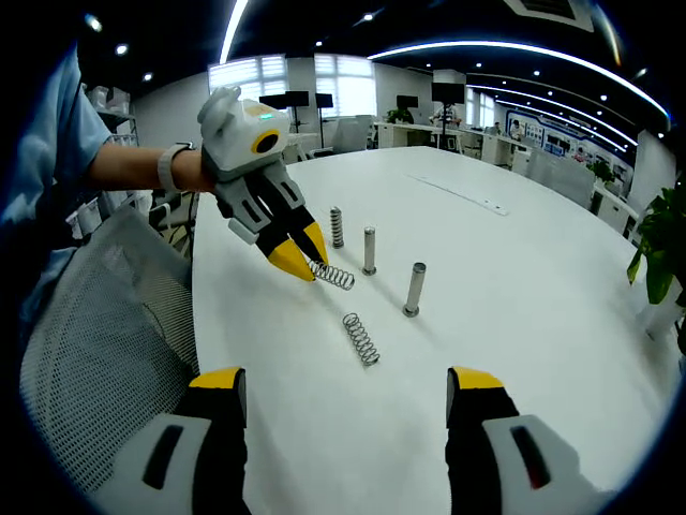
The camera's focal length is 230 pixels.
Seen from the camera, point [326, 129] lies at a depth of 418.9 centimeters.
Measured from the camera, point [441, 143] is 313.5 centimeters away.
From the lens, the loose spring seen at [361, 338] is about 19.4 centimeters away.
